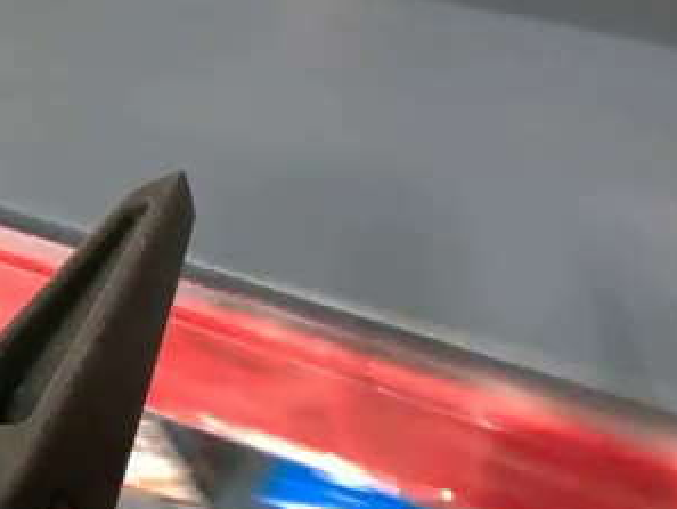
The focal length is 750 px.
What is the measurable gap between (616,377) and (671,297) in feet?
0.109

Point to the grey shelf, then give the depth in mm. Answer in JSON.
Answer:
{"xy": [457, 67], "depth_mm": 274}

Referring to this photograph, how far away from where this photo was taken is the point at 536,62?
27.3cm

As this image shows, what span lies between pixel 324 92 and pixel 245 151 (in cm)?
3.9

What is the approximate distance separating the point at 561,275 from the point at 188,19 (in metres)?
0.171

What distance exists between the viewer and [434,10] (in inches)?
11.43

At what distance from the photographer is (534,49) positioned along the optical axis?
277 mm

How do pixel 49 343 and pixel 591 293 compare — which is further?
pixel 591 293

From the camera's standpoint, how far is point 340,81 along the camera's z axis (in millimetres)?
272

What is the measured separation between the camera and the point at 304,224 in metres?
0.236

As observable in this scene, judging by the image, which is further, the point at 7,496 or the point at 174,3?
the point at 174,3

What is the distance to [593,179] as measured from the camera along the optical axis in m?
0.241

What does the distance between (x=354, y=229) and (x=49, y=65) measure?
129 mm

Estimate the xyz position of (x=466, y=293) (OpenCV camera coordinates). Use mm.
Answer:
(38, 12, 218)

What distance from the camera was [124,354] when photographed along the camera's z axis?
0.099 meters

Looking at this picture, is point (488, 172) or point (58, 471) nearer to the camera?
point (58, 471)

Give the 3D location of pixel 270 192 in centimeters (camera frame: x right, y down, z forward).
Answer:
(-2.1, -2.0, 24.4)

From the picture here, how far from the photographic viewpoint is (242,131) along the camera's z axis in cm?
25.8
